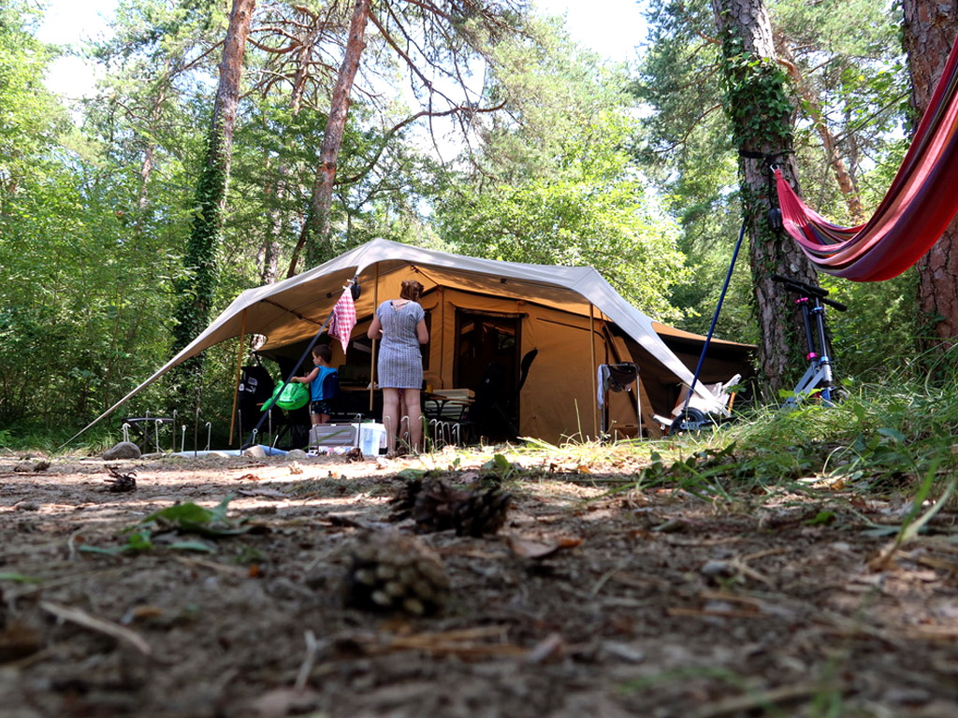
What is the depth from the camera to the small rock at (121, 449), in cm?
508.2
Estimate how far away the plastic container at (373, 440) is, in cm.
485.9
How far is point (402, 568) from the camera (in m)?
0.929
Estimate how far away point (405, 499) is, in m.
1.689
